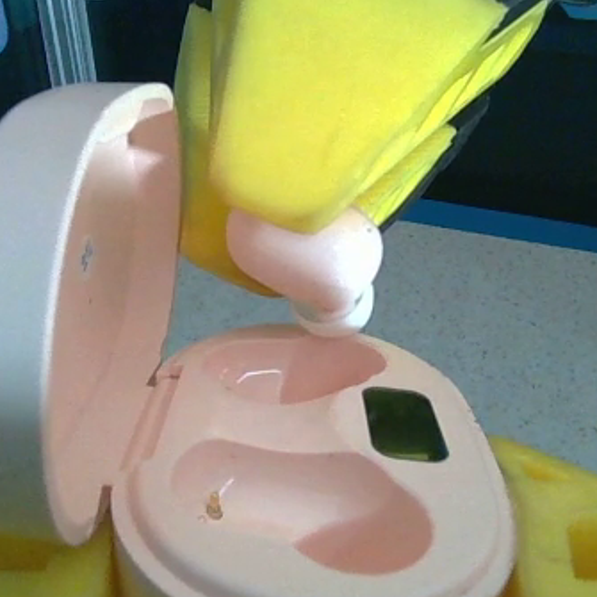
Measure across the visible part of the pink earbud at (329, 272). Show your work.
Actual size ≈ 1.6 cm
Edges: (249, 274), (377, 272)
Size in pixels = √((377 - 249)² + (274 - 272)²) = 128 px
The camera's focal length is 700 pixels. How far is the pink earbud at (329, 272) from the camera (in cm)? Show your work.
Depth = focal length × actual size / size in pixels = 700 × 1.6 / 128 = 8.8 cm
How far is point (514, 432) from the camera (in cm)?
46.0
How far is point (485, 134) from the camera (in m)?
0.70
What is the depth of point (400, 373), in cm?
8.8
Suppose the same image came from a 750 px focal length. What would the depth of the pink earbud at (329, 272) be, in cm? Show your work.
Depth = focal length × actual size / size in pixels = 750 × 1.6 / 128 = 9.4 cm
